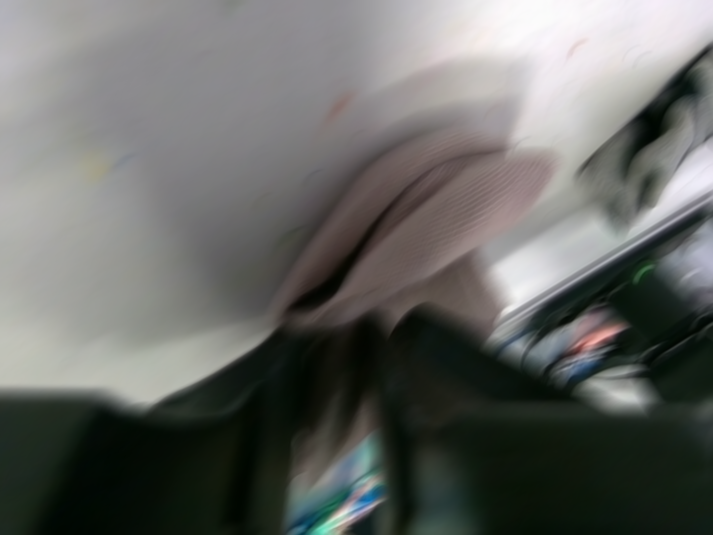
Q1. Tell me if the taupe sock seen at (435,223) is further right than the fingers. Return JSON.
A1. {"answer": true}

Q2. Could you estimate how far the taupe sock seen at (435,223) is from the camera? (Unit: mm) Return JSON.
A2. {"answer_mm": 109}

